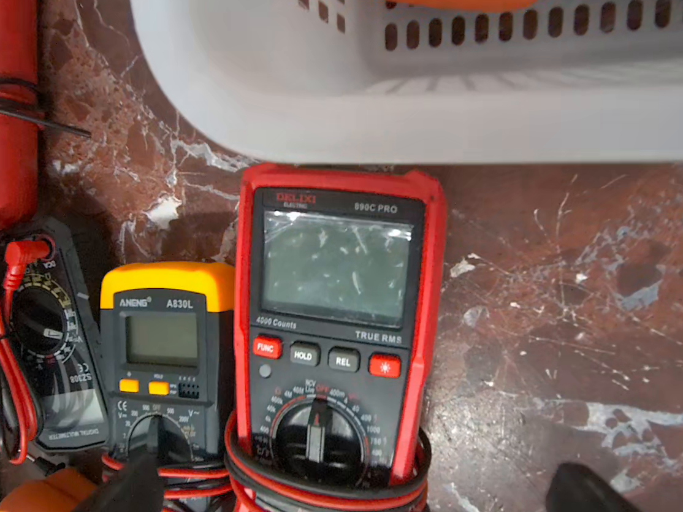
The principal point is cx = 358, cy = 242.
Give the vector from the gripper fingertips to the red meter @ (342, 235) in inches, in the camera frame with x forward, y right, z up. [2.4, -0.2, 2.1]
